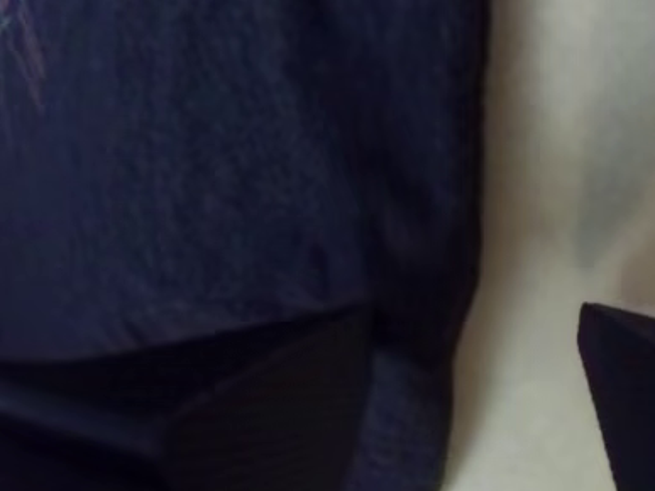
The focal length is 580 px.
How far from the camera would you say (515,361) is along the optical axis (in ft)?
0.426

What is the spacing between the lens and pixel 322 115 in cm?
13.6

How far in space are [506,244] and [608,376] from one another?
0.141ft

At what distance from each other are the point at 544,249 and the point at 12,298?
30.4 centimetres

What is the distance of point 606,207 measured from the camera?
0.354 ft

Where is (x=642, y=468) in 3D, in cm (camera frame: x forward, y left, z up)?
(7.4, -4.5, -3.6)

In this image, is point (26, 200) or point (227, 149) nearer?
point (227, 149)

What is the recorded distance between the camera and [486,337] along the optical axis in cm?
13.3

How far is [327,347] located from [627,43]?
0.079 metres

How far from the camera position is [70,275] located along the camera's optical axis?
0.248 meters

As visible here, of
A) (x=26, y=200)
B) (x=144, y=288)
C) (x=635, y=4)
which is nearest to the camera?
(x=635, y=4)

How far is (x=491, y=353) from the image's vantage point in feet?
0.436

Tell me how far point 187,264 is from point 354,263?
0.073 m

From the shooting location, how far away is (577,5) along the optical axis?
10.0 cm

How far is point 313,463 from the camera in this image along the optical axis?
87 mm

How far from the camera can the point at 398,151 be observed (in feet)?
0.415

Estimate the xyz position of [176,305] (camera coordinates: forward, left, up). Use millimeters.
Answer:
(199, 53, -21)

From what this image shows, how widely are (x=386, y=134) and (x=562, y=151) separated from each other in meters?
0.039

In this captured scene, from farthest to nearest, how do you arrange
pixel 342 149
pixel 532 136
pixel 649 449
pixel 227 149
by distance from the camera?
pixel 227 149 > pixel 342 149 > pixel 532 136 > pixel 649 449

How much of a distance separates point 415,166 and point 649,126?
0.166ft

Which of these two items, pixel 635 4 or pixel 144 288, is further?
pixel 144 288

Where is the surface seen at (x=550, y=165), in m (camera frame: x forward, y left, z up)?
(0.113, -0.046, 0.016)

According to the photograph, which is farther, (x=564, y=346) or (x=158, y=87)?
(x=158, y=87)
